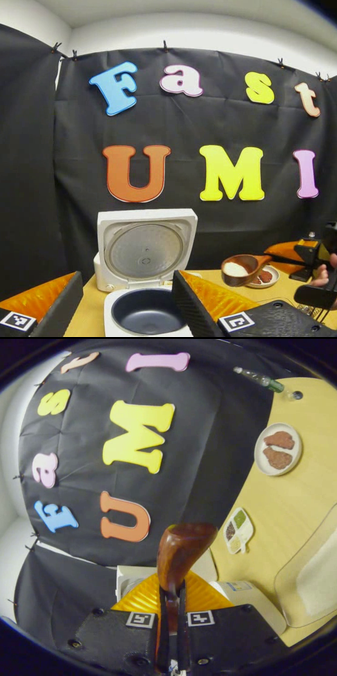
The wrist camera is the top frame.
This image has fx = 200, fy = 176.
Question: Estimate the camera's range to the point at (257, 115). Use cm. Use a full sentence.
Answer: The camera sees the point at (257, 115) at a depth of 92.8cm.

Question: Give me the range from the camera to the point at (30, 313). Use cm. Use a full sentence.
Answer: The estimated depth of the point at (30, 313) from the camera is 5.1cm.

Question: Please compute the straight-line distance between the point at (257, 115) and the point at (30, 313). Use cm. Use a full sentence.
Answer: A string stretched from the point at (257, 115) to the point at (30, 313) would measure 111.3cm.

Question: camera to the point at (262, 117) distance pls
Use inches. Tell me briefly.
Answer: The depth of the point at (262, 117) is 36.5in.

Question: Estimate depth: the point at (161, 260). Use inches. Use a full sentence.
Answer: The distance between the lens and the point at (161, 260) is 17.3in.

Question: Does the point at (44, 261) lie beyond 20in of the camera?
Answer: yes

